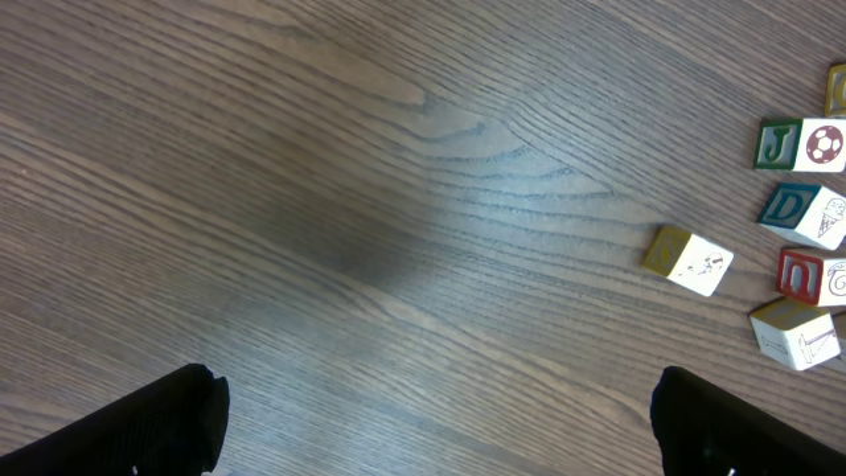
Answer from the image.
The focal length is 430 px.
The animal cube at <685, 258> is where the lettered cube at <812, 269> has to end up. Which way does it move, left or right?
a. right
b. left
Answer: b
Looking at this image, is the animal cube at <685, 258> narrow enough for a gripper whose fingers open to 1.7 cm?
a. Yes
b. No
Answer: b
